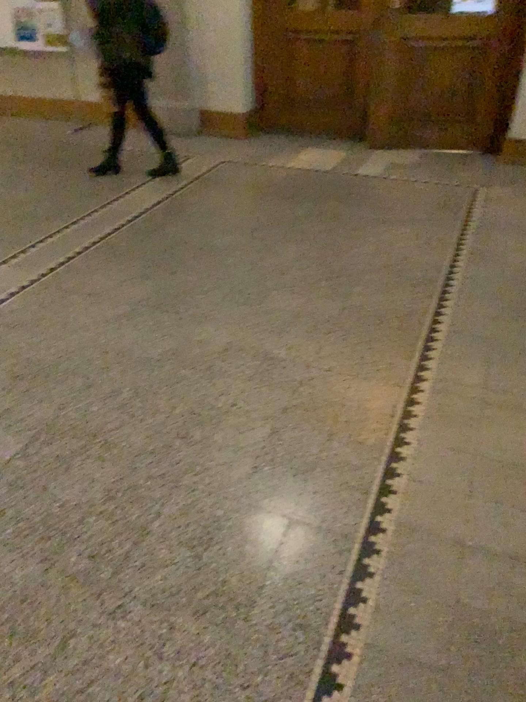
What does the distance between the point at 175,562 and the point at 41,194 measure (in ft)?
11.6

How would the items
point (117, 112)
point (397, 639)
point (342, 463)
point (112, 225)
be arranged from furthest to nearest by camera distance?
point (117, 112) → point (112, 225) → point (342, 463) → point (397, 639)

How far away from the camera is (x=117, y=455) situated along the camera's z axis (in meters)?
2.05

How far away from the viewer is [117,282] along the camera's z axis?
3.18 m

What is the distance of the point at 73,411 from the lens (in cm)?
225

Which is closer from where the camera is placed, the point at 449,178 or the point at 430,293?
the point at 430,293

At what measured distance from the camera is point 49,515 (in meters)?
1.82

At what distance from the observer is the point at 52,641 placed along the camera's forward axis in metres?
1.48

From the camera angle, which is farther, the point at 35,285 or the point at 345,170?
the point at 345,170

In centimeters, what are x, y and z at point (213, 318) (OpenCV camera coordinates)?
(-24, -12, 285)

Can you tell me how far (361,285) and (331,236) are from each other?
2.27 ft

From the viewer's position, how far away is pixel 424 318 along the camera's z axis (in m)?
2.84

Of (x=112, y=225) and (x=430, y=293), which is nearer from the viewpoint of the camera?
(x=430, y=293)

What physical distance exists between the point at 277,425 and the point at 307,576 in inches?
25.6

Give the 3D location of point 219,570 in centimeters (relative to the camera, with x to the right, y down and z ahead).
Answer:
(-12, 64, 165)

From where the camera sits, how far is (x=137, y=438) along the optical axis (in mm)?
2119

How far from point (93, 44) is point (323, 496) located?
379cm

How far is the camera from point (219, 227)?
3854 millimetres

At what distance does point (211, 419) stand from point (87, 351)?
752mm

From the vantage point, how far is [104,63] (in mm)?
4145

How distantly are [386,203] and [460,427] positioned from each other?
2.45 meters

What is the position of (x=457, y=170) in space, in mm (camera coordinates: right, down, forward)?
(1668, -1477, 4941)

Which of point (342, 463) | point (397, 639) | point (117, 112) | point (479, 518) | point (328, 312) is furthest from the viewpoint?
point (117, 112)
